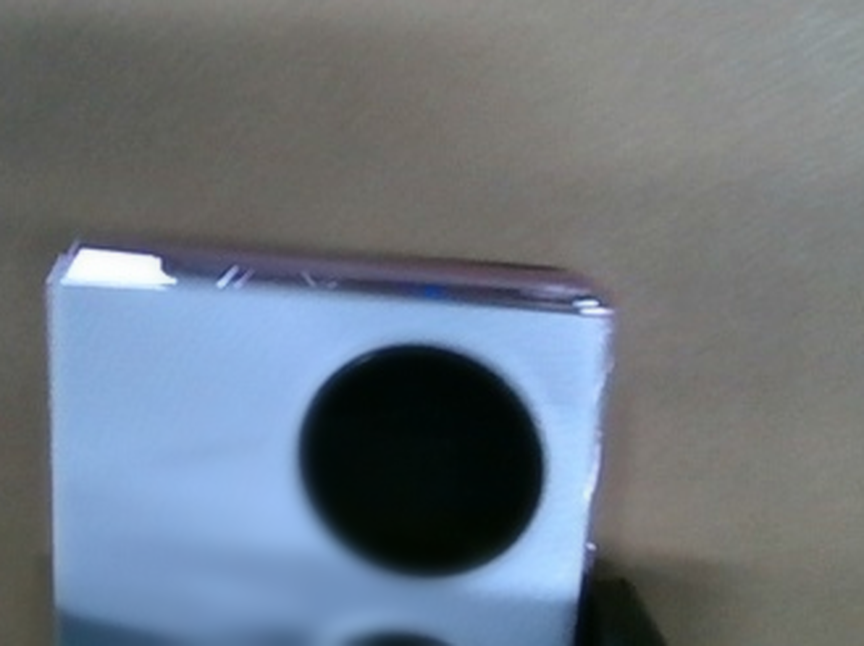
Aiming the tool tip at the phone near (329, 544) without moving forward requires 0.8 centimeters to the right and 2.1 centimeters up.
